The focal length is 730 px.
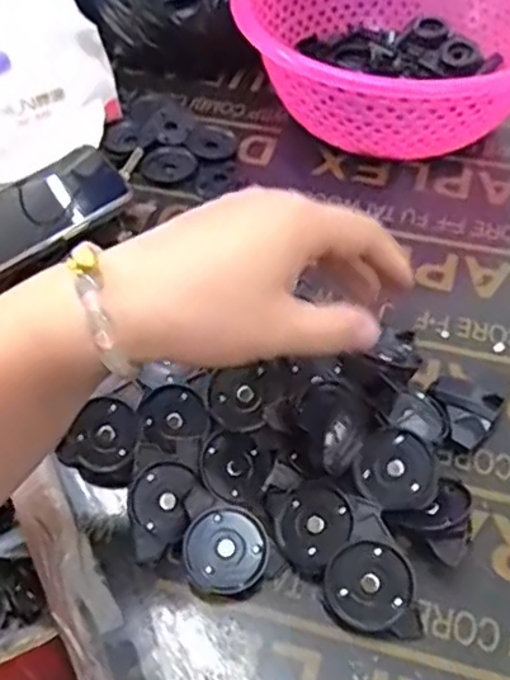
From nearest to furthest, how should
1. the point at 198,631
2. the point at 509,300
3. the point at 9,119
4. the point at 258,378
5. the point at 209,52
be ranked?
the point at 198,631 < the point at 258,378 < the point at 509,300 < the point at 9,119 < the point at 209,52

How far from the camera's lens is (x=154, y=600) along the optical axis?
0.369m

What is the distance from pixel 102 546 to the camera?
0.388m

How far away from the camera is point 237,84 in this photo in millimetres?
666

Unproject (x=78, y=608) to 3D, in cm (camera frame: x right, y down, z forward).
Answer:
(-9.2, 14.0, 36.8)

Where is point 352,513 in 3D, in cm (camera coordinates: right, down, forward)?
(5.0, 9.0, 37.5)

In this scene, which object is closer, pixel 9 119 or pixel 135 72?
pixel 9 119

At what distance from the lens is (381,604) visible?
0.356 metres

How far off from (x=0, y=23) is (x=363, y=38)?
0.307 m

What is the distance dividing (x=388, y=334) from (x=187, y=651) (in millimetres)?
222

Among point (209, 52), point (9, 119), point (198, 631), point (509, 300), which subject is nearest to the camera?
point (198, 631)

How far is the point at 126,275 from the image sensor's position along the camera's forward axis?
0.940ft

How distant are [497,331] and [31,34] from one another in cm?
40.2

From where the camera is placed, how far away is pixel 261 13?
62.0 centimetres

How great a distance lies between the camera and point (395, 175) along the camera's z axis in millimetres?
583

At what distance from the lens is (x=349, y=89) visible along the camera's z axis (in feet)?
1.676

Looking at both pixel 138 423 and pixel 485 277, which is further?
pixel 485 277

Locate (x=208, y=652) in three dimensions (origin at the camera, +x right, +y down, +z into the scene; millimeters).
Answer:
(-23, 155, 352)

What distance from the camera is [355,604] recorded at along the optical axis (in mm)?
358

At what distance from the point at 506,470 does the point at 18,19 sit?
1.526ft

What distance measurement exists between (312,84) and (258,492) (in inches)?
11.75

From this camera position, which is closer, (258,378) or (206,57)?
(258,378)

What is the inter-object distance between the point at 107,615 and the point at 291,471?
124 mm
